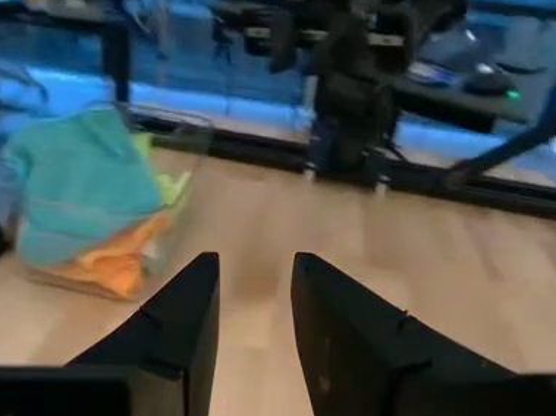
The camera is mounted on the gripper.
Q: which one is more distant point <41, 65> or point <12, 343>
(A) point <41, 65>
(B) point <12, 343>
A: (A) point <41, 65>
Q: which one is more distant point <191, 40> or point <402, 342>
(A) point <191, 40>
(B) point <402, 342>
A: (A) point <191, 40>
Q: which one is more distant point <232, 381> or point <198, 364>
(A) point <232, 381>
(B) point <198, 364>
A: (A) point <232, 381>
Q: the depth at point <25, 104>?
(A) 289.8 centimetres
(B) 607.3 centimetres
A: (A) 289.8 centimetres
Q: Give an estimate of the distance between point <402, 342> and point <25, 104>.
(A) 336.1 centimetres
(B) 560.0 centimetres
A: (A) 336.1 centimetres
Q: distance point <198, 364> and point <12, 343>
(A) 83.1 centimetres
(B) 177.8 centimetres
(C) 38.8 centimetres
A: (C) 38.8 centimetres
